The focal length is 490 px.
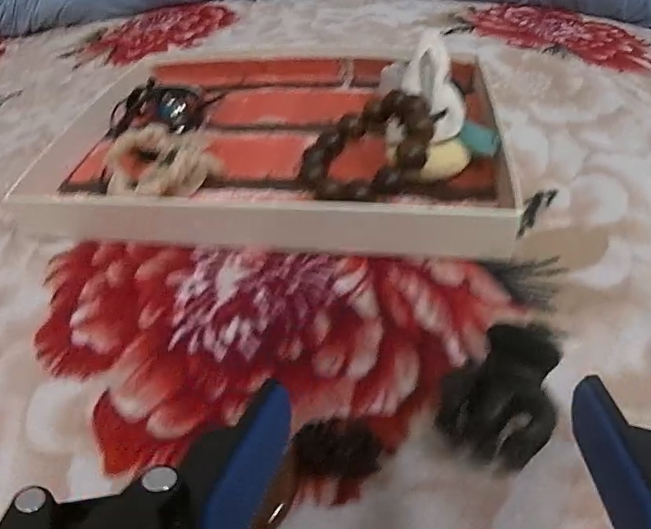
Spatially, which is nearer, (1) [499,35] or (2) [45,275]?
(2) [45,275]

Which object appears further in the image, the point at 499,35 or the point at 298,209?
the point at 499,35

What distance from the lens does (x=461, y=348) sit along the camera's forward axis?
21.6 centimetres

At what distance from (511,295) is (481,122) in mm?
172

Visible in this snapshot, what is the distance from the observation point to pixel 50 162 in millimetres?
326

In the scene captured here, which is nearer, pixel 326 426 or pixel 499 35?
pixel 326 426

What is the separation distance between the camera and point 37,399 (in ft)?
0.691

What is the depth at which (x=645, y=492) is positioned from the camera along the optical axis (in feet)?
0.206

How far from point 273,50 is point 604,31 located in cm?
46.7

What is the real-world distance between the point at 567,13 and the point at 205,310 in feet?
2.251

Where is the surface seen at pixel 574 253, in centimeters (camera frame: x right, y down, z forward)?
(13.9, -0.6, 24.8)

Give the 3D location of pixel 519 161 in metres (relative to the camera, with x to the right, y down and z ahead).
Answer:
(0.137, -0.074, 0.321)

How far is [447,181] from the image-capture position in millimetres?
302

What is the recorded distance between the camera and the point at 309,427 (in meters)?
0.182

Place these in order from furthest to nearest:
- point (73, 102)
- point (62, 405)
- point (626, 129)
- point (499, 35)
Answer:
point (499, 35) > point (73, 102) > point (626, 129) > point (62, 405)

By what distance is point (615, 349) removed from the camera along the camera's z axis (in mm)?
199

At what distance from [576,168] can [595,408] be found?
26.4cm

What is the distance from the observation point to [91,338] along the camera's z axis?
0.236 m

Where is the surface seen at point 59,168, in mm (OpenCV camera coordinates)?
(-214, -71, 337)

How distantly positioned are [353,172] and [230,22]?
454mm

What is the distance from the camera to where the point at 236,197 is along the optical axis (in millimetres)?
307

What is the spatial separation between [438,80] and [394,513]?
276mm

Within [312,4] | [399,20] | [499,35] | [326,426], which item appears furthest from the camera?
[312,4]
